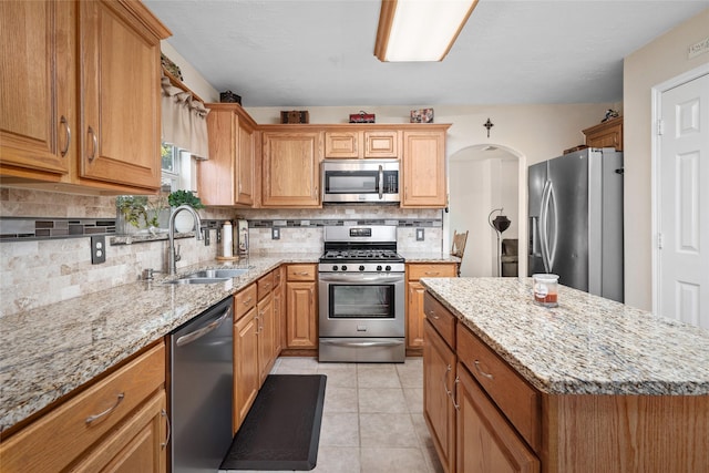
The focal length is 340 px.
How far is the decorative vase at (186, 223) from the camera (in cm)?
258.4
